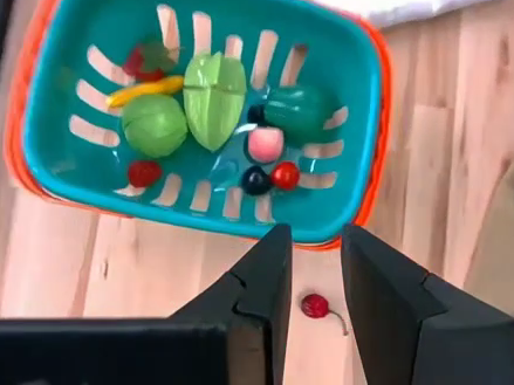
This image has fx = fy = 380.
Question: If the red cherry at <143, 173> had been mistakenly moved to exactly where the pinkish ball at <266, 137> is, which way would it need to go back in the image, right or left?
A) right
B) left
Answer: B) left

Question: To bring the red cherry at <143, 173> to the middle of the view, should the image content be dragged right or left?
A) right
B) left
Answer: A) right

